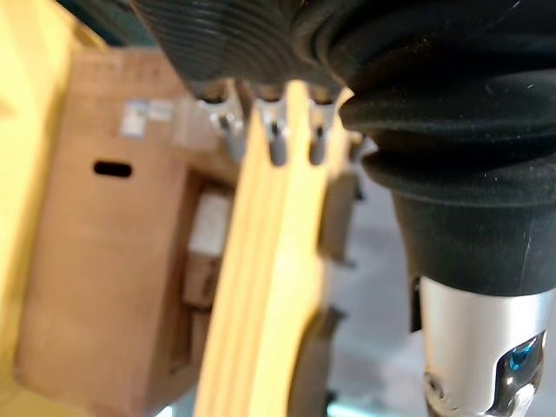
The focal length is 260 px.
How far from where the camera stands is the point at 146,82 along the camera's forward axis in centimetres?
42.6

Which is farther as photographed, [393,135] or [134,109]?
[134,109]

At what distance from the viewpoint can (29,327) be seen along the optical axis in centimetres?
44.0

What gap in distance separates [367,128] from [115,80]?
523 mm

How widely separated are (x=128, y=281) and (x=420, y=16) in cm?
47.5

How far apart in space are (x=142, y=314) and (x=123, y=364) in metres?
0.078

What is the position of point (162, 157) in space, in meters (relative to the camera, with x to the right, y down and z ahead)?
(-0.198, -0.093, 0.416)

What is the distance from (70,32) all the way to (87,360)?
1.827ft

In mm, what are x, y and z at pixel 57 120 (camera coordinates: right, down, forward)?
(-405, -170, 462)

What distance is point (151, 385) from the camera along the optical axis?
398 mm

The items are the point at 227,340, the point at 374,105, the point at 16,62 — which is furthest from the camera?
the point at 16,62

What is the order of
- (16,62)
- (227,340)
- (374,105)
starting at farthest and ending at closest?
(16,62) → (227,340) → (374,105)

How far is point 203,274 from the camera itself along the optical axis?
435 millimetres

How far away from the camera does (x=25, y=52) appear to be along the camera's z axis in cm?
40.6

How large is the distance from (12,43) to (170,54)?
20.83 inches

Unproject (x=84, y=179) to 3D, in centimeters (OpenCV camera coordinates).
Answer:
(-33.6, -6.2, 43.6)

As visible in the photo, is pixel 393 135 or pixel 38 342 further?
pixel 38 342

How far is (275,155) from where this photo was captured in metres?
0.177

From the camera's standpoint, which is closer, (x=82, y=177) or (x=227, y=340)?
(x=227, y=340)

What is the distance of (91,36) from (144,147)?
261mm

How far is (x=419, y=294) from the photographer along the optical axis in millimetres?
66

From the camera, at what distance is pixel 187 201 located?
42.0cm

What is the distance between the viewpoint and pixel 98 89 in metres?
0.442
